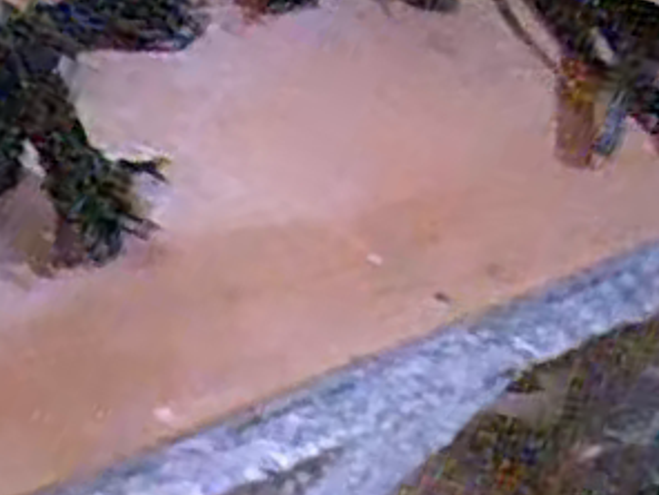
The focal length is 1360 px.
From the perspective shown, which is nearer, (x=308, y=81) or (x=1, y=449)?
(x=1, y=449)

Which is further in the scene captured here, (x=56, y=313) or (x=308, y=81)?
(x=308, y=81)

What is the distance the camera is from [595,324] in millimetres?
725

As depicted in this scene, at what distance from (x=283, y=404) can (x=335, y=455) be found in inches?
3.64

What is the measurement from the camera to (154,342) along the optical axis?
648 mm

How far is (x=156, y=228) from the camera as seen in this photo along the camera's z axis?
677 millimetres

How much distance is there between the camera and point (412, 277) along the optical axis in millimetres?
674

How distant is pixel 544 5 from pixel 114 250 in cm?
27.1

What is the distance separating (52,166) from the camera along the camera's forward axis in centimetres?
67.2

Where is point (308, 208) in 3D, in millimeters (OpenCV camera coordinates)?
(-10, -20, 691)

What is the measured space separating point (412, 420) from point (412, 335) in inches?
3.42

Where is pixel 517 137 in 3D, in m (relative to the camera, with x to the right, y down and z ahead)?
(0.100, -0.059, 0.717)

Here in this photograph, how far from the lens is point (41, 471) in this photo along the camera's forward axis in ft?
2.04

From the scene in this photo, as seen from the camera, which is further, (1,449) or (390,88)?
(390,88)

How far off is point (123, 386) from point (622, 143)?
28.6 cm

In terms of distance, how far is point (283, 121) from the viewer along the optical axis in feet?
2.33

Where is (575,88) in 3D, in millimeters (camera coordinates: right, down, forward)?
(133, -87, 730)

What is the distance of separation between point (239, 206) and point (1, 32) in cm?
14.1

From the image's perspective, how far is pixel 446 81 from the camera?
2.414ft

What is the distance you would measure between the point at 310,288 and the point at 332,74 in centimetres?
13.1

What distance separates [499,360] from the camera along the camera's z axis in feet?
2.34
